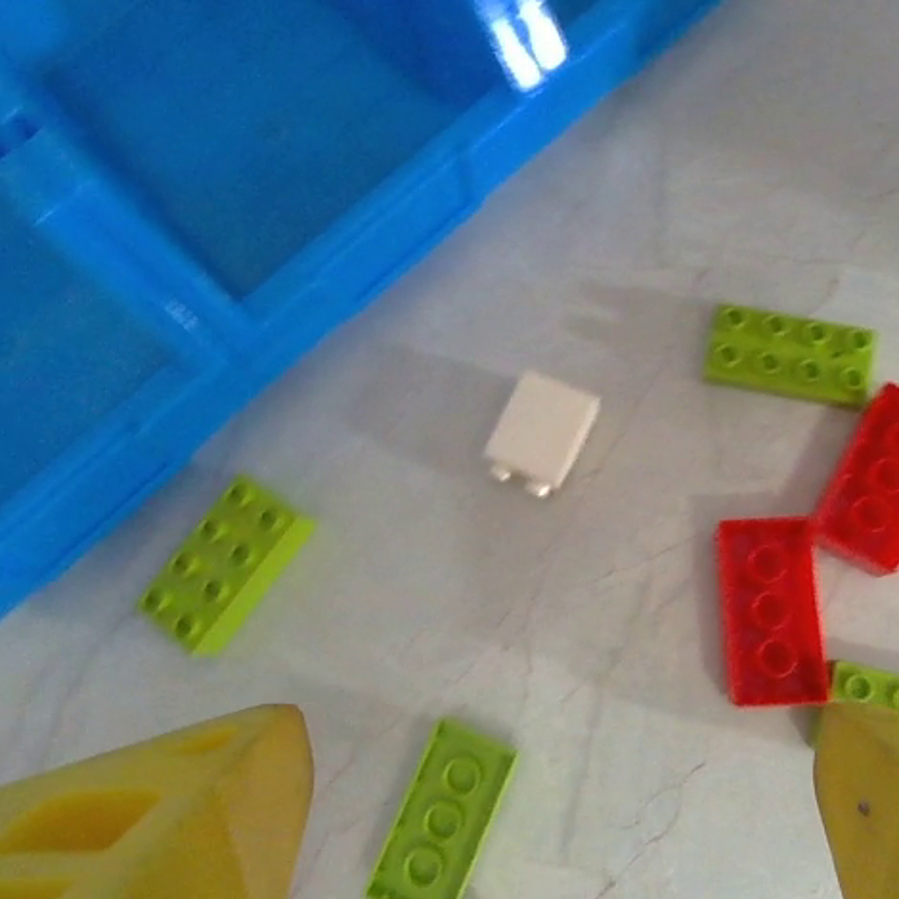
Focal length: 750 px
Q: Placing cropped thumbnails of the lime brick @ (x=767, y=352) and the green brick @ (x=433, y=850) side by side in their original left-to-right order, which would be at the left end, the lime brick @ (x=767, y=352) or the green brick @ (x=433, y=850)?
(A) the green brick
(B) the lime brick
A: A
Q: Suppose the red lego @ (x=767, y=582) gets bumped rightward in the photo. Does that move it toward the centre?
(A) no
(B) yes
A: A
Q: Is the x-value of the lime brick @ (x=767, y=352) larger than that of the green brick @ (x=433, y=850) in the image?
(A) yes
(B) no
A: A
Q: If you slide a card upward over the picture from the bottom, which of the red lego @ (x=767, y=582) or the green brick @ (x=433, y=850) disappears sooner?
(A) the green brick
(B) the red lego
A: A
